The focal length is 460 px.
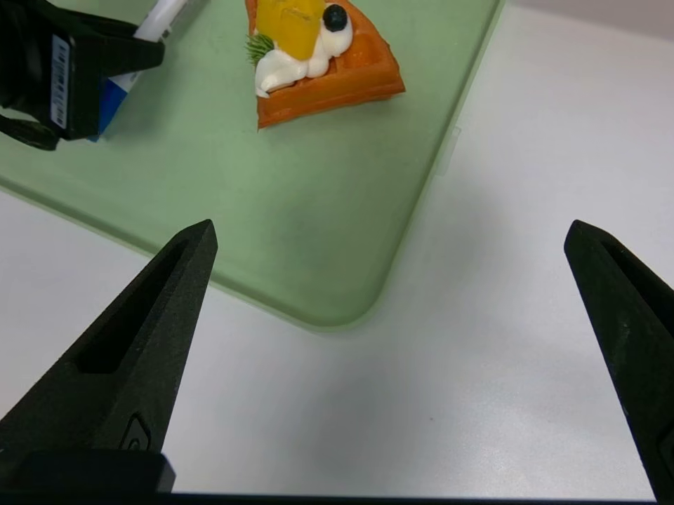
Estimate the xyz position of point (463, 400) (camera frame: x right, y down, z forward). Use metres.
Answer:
(0.067, 0.079, 0.239)

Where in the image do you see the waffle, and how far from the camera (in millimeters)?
(347, 70), 245 millimeters

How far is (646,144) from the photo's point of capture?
24.3cm

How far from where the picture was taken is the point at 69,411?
0.064 m

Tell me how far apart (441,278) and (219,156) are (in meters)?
0.158

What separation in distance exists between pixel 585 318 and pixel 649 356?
6.84 inches

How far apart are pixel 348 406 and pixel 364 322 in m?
0.047

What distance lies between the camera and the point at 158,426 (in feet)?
0.271

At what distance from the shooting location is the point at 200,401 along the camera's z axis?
267 mm

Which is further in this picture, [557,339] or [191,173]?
[191,173]

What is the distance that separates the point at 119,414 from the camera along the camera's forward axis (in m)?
0.068

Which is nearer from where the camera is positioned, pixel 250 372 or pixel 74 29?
pixel 74 29

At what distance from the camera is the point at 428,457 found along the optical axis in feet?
0.779

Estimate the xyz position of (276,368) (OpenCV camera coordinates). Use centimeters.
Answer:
(-3.4, 6.7, 26.2)

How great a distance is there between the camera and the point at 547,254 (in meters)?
0.243

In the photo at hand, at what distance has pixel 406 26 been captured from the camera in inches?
11.07

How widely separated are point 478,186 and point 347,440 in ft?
0.521

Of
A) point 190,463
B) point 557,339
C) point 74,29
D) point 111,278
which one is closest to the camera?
point 74,29
